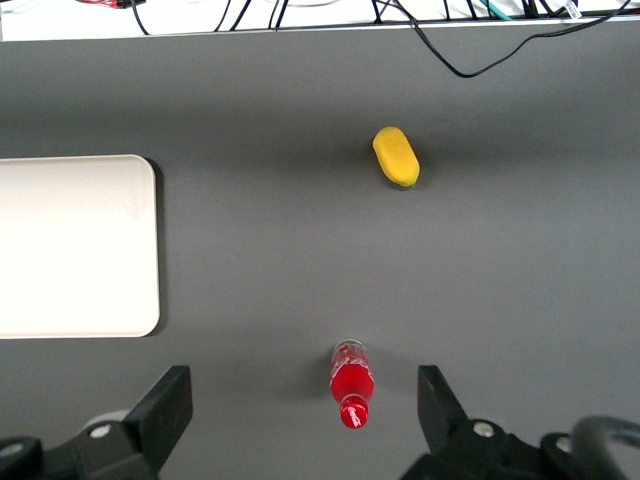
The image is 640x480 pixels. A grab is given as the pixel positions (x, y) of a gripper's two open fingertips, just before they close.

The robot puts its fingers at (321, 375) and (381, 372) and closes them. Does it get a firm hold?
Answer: No

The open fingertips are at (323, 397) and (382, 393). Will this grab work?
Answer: Yes

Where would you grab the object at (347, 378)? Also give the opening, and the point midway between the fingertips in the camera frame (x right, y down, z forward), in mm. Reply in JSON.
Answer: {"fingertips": [[319, 398], [387, 395]], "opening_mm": 70, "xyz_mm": [30, 162, 396]}

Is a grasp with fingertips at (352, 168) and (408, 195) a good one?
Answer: No

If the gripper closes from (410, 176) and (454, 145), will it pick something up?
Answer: No

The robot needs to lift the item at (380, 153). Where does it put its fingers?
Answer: [[367, 163], [422, 157]]

